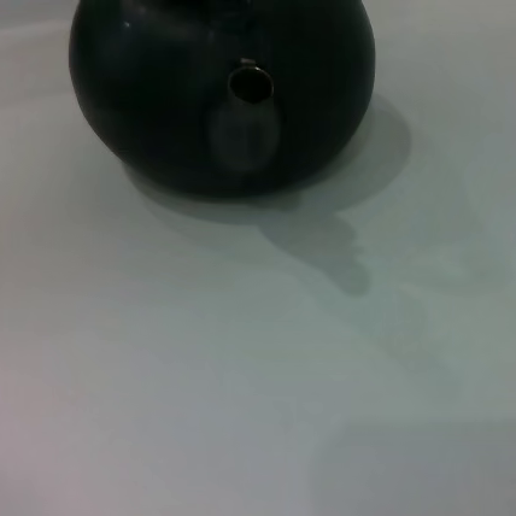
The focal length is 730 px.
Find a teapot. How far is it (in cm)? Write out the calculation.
Location: (293, 84)
Endpoints: (77, 98), (369, 98)
Apparent span = 369 - 77 = 292 px
Physical span ≈ 11.9 cm
Depth = focal length * physical span / apparent span = 730 * 11.9 / 292 = 29.8 cm
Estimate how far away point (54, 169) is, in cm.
34.2
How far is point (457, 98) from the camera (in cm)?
38.8
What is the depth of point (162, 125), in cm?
27.9
